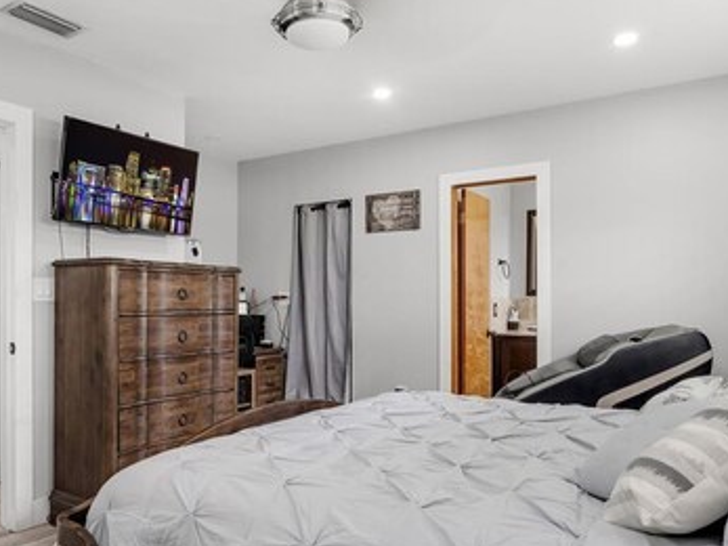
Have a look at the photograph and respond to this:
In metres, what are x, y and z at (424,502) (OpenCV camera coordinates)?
(0.13, 0.52, 1.37)

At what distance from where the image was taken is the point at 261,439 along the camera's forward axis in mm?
1902

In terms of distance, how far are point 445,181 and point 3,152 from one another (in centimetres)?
317

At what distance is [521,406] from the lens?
102 inches

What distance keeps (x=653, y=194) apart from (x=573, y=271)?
0.70 m

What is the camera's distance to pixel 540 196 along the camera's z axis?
15.1ft

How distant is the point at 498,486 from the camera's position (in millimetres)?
1523

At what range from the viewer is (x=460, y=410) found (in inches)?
97.6

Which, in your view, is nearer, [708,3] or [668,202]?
[708,3]

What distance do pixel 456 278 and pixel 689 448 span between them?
3.76 metres

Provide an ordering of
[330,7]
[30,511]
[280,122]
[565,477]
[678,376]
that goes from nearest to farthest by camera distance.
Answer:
[565,477], [330,7], [30,511], [678,376], [280,122]

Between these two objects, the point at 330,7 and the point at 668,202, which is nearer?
the point at 330,7

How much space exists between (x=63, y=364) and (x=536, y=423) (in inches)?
95.3

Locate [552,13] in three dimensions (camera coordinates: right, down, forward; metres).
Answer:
(0.89, -1.24, 3.08)

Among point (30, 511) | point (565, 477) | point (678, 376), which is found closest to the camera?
point (565, 477)

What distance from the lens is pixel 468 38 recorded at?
11.0 feet

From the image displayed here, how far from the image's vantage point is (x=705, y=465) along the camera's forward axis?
1.20 meters

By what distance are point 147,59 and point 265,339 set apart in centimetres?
310

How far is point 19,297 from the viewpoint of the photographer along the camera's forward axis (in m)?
3.04

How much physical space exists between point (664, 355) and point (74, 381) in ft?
10.7

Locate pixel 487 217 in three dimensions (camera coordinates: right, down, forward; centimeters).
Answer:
(111, -50, 577)

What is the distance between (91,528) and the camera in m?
1.60

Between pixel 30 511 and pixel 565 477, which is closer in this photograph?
pixel 565 477
